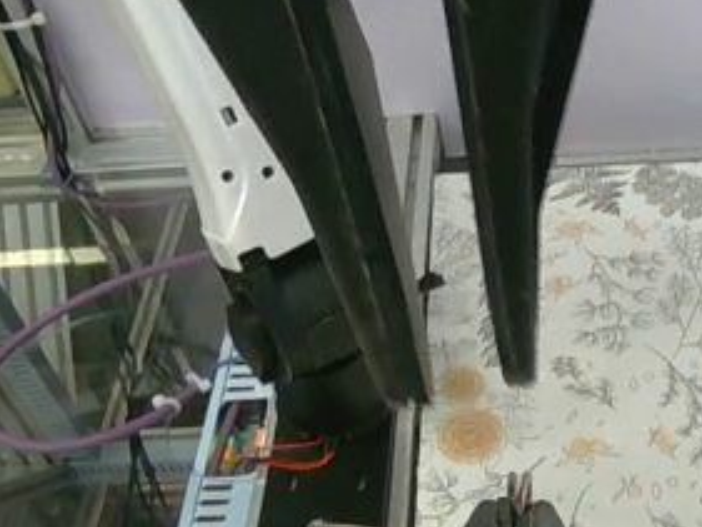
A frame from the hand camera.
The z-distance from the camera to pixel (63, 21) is 79.6 cm.
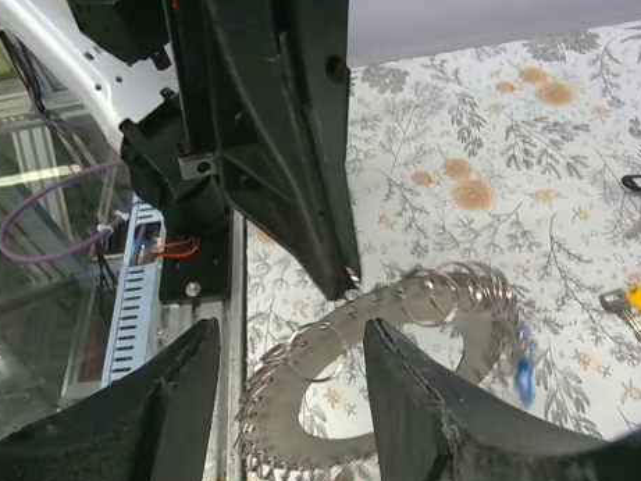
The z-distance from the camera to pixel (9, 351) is 51.1 cm.
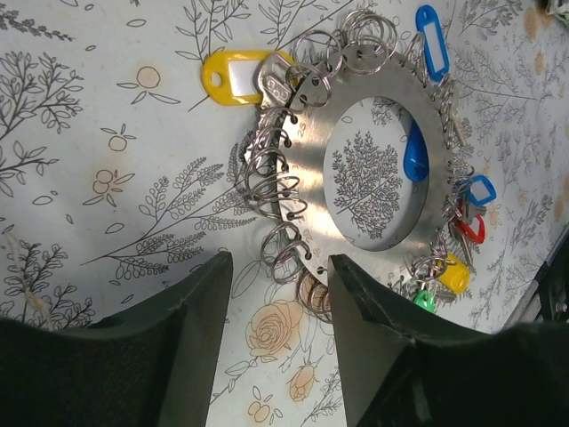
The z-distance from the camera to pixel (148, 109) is 12.9 cm.
